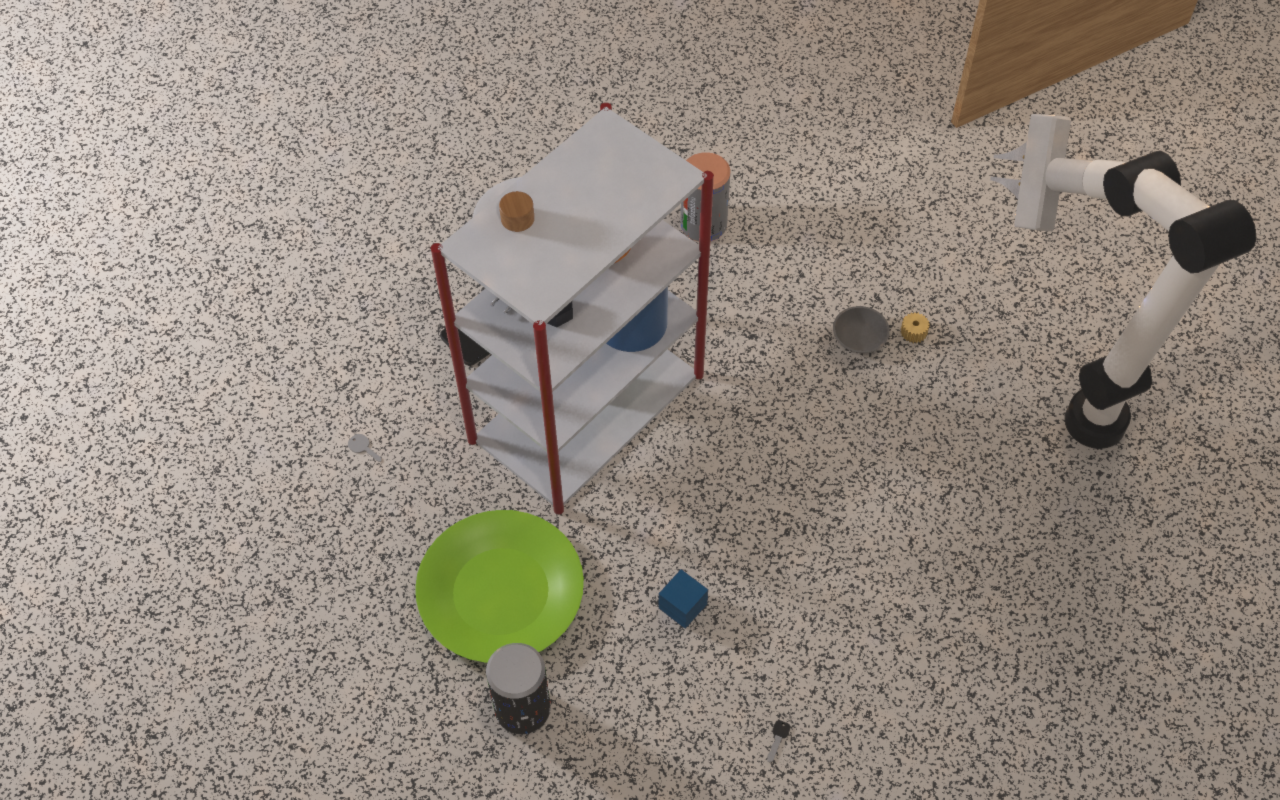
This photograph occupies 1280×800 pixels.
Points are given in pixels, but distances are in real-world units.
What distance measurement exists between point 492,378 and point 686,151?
1.845 ft

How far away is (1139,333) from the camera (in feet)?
6.07

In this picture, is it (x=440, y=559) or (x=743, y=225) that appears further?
(x=743, y=225)

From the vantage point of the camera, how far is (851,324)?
2159 millimetres

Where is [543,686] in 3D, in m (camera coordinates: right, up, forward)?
(-0.108, -0.321, 1.784)

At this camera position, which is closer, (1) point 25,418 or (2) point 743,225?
(1) point 25,418

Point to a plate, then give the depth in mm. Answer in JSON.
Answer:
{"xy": [499, 584], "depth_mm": 1958}

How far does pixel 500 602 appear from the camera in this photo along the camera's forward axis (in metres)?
1.95

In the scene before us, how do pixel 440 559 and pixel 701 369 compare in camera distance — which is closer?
pixel 440 559

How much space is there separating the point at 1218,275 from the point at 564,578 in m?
1.01

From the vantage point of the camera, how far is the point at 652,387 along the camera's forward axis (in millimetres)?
2104

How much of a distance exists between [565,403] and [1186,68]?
1150mm

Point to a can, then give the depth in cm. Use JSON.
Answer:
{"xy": [518, 688], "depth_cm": 176.1}

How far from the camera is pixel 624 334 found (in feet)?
6.37

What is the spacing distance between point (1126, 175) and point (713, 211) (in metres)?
0.57

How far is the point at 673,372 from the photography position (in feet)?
6.95

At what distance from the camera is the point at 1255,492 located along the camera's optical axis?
202.4cm

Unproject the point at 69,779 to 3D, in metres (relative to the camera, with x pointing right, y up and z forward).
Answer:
(-0.657, -0.437, 1.835)

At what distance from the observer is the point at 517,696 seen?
1759 mm
